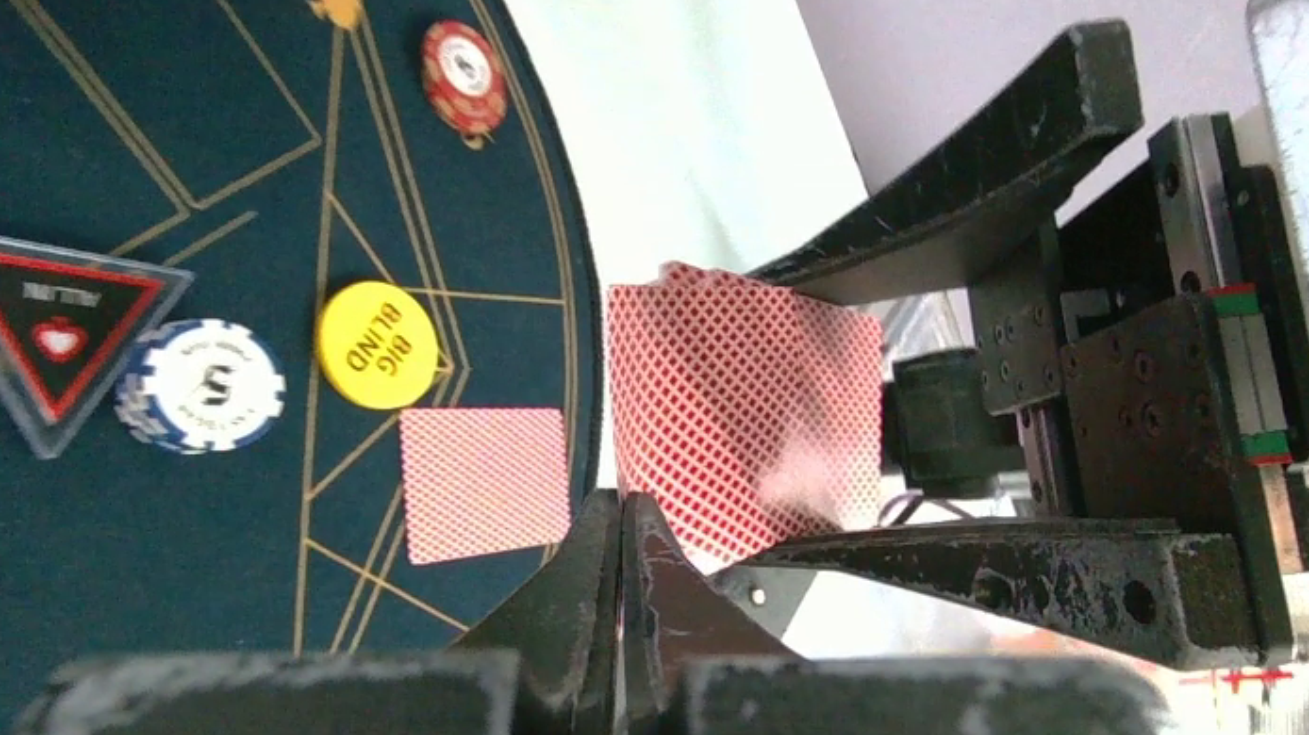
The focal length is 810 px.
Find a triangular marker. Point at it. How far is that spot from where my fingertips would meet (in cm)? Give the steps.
Where the fingertips would meet: at (620, 505), depth ≈ 14.9 cm
Triangular marker: at (40, 313), depth ≈ 23.3 cm
Ahead = object depth - fingertip depth = 23.3 - 14.9 = 8.4 cm
Right of the fingertips ≈ -16.9 cm
Down from the fingertips ≈ -4.5 cm
Total distance = √(ahead² + right² + down²) = √(8.4² + (-16.9)² + (-4.5)²) = 19.4 cm
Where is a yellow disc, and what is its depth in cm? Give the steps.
Position in the image: (376, 345)
Edge pixels: (378, 281), (378, 409)
Apparent size = 409 - 281 = 128 px
Real size ≈ 5.1 cm
Depth = focal length × real size / apparent size = 810 × 5.1 / 128 = 32.3 cm
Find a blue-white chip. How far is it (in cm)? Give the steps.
Position in the image: (200, 387)
Edge pixels: (200, 319), (200, 453)
Apparent size = 453 - 319 = 134 px
Real size ≈ 4.0 cm
Depth = focal length × real size / apparent size = 810 × 4.0 / 134 = 24.2 cm
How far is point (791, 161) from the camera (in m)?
0.604
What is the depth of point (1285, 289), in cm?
13.0
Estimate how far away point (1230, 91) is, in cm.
57.7
